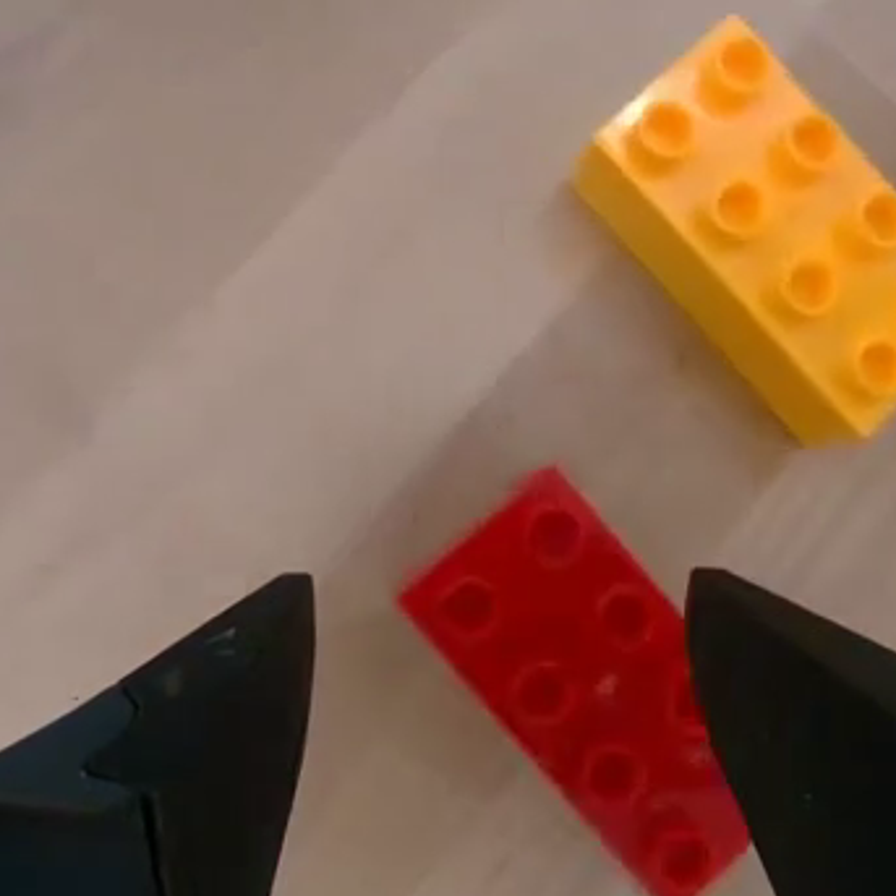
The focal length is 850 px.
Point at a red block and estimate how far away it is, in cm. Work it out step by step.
Position in the image: (536, 604)
Edges: (474, 533), (746, 847)
Apparent span = sqrt((746 - 474)^2 + (847 - 533)^2) = 415 px
Physical span: about 6.2 cm
Depth = focal length * physical span / apparent span = 850 * 6.2 / 415 = 12.7 cm
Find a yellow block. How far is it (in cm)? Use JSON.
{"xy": [730, 184], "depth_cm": 12.7}
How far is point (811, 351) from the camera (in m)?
0.130
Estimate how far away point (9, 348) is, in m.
0.143
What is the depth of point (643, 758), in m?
0.125
